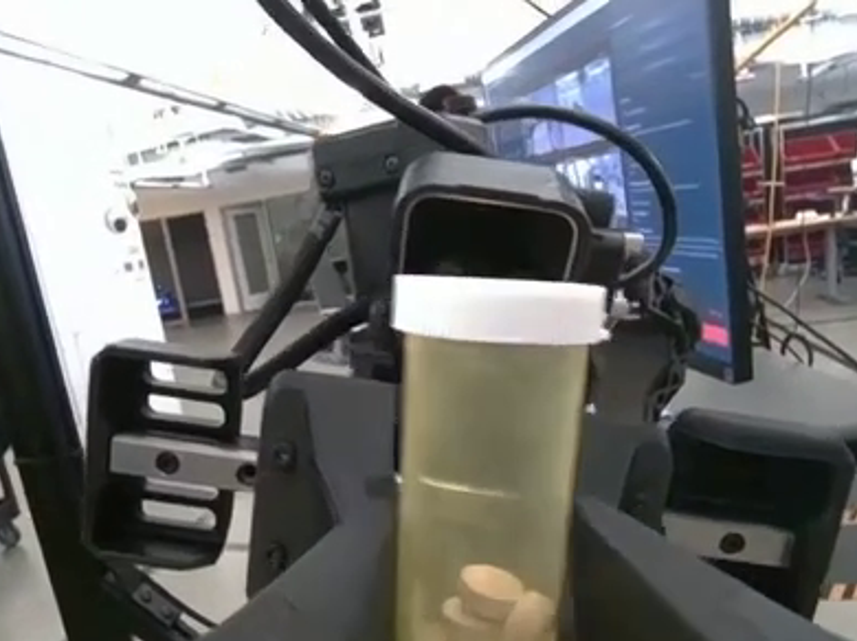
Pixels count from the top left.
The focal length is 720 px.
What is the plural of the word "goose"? Geese.
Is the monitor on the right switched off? No, it's on.
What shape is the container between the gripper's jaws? It is a tall cylinder.
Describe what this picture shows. A black gripper holds a translucent yellowish container with a few tan pieces at the bottom, with a lit monitor and a bright workspace behind it.
